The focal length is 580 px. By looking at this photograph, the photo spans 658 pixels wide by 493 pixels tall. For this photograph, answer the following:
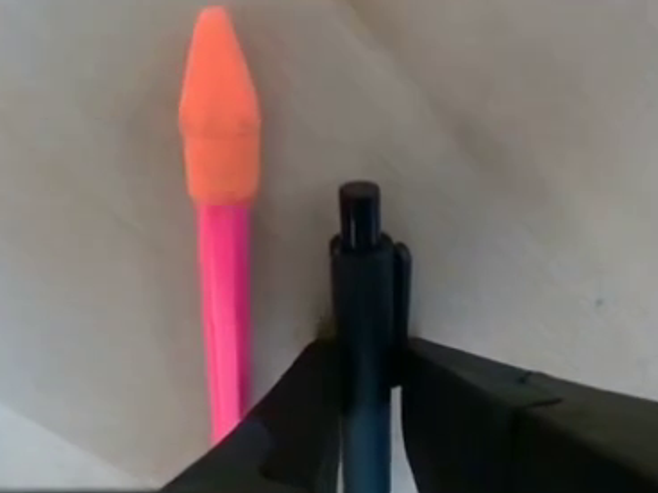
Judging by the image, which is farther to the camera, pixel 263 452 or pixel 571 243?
pixel 571 243

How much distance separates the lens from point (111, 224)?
9.1 cm

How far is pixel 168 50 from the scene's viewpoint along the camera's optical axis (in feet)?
0.262

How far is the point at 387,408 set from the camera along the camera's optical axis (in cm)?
10.2

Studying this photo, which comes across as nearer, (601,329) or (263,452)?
(263,452)

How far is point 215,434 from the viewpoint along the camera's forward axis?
11.0 centimetres

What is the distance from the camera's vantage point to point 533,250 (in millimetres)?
99

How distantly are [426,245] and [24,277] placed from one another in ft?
0.219

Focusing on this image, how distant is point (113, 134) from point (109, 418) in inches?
2.23

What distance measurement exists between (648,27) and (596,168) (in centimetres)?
2.1

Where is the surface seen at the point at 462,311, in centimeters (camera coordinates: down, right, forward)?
(1.2, 2.4, 10.4)

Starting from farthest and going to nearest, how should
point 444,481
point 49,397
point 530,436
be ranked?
point 49,397 → point 444,481 → point 530,436

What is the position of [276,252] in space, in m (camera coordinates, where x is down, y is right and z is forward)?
(0.001, -0.009, 0.096)

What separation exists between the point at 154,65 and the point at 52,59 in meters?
0.014

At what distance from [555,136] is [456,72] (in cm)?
1.9

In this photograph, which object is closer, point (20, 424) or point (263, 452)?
point (263, 452)

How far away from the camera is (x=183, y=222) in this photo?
0.092 metres

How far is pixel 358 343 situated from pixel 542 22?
0.183 ft

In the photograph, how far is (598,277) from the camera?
4.04 inches

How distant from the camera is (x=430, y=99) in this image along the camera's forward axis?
0.086 metres

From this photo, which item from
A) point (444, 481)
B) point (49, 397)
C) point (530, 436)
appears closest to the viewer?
point (530, 436)

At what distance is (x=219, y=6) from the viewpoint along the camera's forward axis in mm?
78

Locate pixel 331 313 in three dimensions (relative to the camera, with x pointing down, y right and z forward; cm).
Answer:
(1.2, 0.0, 10.2)
